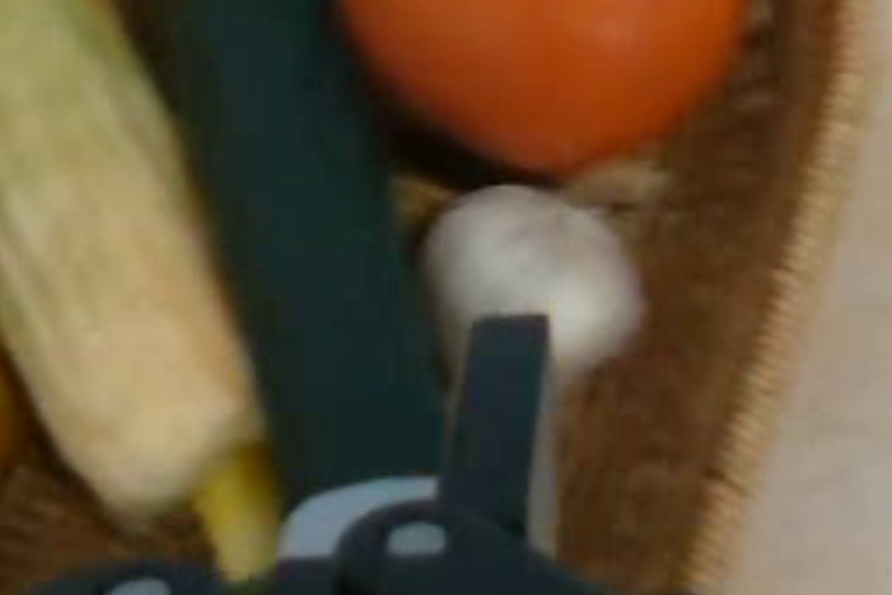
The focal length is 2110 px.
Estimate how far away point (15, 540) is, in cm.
46.3
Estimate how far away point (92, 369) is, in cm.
42.8
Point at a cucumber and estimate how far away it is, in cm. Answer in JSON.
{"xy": [288, 169], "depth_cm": 43.0}
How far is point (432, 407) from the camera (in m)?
0.410
